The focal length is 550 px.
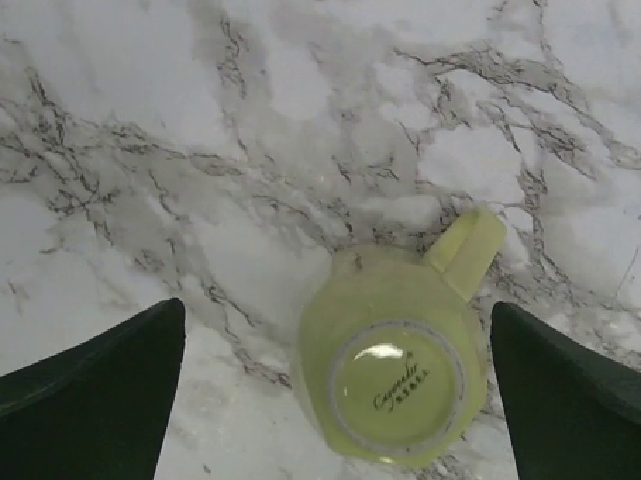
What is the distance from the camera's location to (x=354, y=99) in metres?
0.29

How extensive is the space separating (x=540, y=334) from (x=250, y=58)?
227 millimetres

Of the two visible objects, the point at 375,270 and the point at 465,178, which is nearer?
the point at 375,270

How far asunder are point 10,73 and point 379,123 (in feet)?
0.64

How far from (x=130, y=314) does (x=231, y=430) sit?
0.08 metres

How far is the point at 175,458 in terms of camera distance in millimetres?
304

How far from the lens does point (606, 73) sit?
28.2 centimetres

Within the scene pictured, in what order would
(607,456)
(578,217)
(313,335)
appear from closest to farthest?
1. (607,456)
2. (313,335)
3. (578,217)

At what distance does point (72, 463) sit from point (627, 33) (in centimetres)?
31.4

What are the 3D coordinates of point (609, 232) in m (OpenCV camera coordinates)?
(0.156, -0.004, 0.287)

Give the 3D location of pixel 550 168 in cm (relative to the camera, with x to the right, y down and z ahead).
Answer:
(12.3, -3.8, 28.6)

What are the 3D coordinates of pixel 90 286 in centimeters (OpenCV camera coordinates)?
(-12.1, 2.5, 30.2)

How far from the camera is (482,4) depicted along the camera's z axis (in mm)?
284

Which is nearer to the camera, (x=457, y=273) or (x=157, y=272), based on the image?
(x=457, y=273)

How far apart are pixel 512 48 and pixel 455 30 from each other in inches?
1.24

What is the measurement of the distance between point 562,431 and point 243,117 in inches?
9.32

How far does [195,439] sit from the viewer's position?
0.995 feet

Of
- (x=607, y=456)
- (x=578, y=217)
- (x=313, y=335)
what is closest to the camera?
(x=607, y=456)

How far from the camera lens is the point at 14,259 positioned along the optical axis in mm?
303

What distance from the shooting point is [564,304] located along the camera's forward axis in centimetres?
29.0

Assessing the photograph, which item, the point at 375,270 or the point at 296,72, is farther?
the point at 296,72

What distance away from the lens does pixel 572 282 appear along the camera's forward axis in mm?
289

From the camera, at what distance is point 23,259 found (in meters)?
0.30
